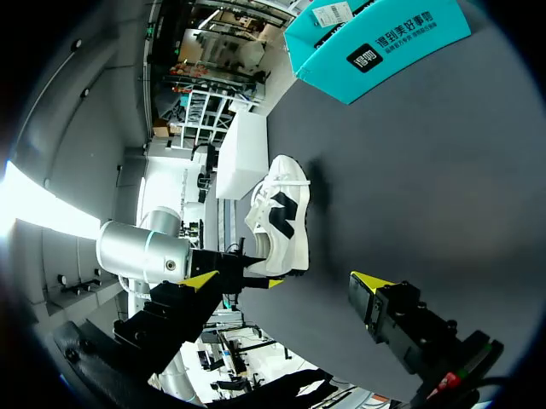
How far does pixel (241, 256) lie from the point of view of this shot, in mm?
approx. 328 millimeters
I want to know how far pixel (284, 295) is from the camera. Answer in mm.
approx. 553 millimeters
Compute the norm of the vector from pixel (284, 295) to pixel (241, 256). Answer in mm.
approx. 310 millimeters
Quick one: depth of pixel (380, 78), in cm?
approx. 26.0 centimeters
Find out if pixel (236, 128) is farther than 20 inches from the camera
yes
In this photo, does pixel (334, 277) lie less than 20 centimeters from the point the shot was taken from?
no
